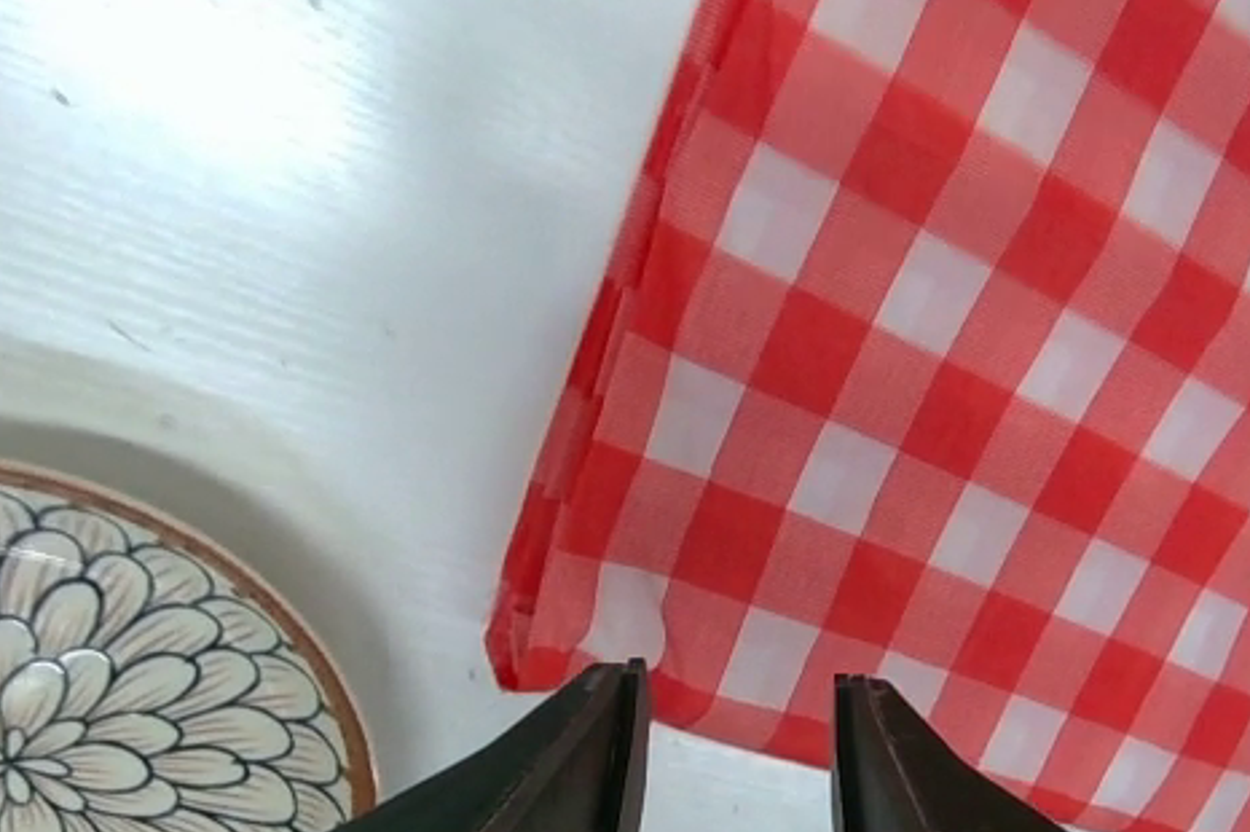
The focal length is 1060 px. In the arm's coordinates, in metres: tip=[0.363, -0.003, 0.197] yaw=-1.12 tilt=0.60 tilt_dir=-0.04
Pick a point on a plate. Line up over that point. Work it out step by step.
Plate: pixel (140, 728)
Where the gripper would land: (573, 427)
Offset right in the picture ≈ -0.132 m
Offset up in the picture ≈ -0.084 m
Picture right, in the arm's axes = (cos(yaw), sin(yaw)) = (cos(-1.12), sin(-1.12)) = (0.436, -0.900)
Picture up, in the arm's axes = (-sin(yaw), cos(yaw)) = (0.900, 0.436)
Move = offset right · picture right + offset up · picture up = -0.132 · (0.436, -0.900) + (-0.084) · (0.900, 0.436) = (-0.133, 0.082) m
New position = tip + move = (0.363, -0.003) + (-0.133, 0.082) = (0.230, 0.079) m
Length of the move = √((-0.133)² + 0.082²) = 0.156 m
Lined up to begin with (within 0.02 m)? 0.156 ≥ 0.02, so no
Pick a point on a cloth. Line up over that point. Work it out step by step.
Cloth: pixel (1106, 344)
Where the gripper would land: (573, 427)
Offset right in the picture ≈ 0.176 m
Offset up in the picture ≈ 0.017 m
Picture right, in the arm's axes = (cos(yaw), sin(yaw)) = (cos(-1.12), sin(-1.12)) = (0.436, -0.900)
Picture up, in the arm's axes = (-sin(yaw), cos(yaw)) = (0.900, 0.436)
Move = offset right · picture right + offset up · picture up = 0.176 · (0.436, -0.900) + 0.017 · (0.900, 0.436) = (0.092, -0.151) m
New position = tip + move = (0.363, -0.003) + (0.092, -0.151) = (0.455, -0.154) m
Length of the move = √(0.092² + (-0.151)²) = 0.177 m
Lined up to begin with (within 0.02 m)? 0.177 ≥ 0.02, so no
